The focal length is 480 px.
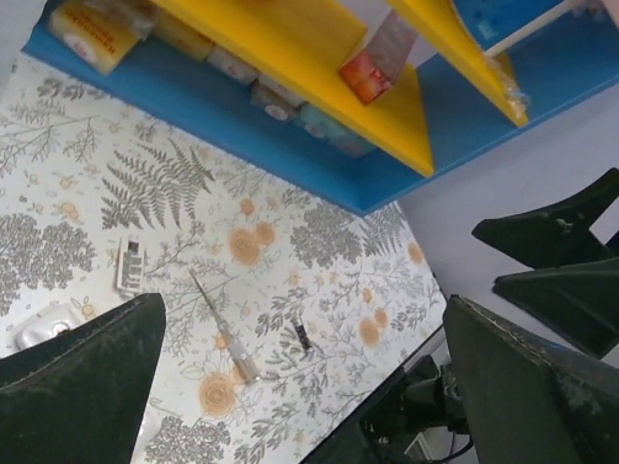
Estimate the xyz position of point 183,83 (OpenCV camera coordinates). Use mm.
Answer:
(-149, -177, 578)

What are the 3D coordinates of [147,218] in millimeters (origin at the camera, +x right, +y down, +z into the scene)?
(-163, -13, 485)

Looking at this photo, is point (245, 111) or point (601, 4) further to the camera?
point (245, 111)

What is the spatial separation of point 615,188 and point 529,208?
16.50 inches

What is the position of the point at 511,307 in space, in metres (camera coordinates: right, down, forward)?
(0.349, 0.130, 0.828)

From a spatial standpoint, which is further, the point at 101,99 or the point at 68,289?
the point at 101,99

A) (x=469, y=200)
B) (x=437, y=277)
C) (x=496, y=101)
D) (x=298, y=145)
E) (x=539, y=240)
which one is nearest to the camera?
(x=539, y=240)

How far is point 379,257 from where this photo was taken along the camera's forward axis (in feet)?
2.442

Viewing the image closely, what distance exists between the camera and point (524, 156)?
2.476ft

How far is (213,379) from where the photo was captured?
0.466 metres

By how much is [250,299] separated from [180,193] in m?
0.139

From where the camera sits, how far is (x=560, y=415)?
81 mm

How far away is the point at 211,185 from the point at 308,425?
29.2cm

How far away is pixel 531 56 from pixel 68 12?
0.524 m

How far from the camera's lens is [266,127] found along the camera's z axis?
25.71 inches

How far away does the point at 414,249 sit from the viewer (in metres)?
0.824

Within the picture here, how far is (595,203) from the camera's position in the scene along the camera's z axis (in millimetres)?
372

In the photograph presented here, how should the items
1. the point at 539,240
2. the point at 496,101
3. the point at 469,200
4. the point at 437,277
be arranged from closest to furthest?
the point at 539,240 → the point at 496,101 → the point at 469,200 → the point at 437,277

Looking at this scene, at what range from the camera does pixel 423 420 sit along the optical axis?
61.1 cm

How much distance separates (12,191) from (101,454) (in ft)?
1.221

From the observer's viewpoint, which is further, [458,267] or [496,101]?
[458,267]

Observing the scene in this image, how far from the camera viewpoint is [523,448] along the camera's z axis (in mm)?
95

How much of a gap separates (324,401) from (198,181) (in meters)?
0.292
